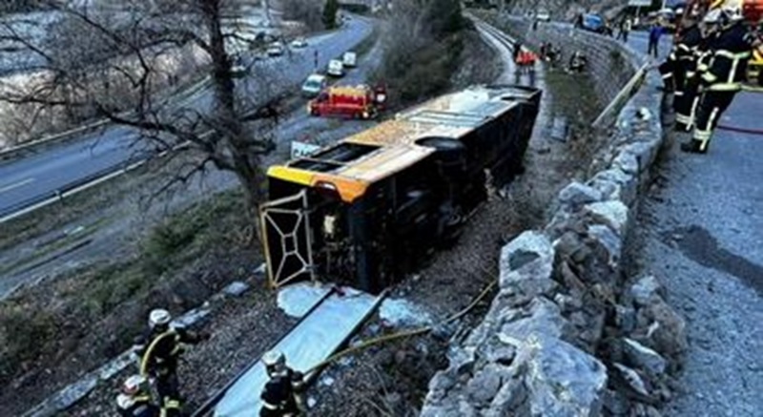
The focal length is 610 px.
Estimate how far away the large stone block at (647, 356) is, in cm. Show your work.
Opposite edges: (621, 341), (666, 365)
Actual span: about 34.5 cm
Apparent span = sqrt((666 - 621)^2 + (365 - 341)^2) = 51 px
Depth = focal length * actual span / apparent span = 610 * 34.5 / 51 = 412.6 cm
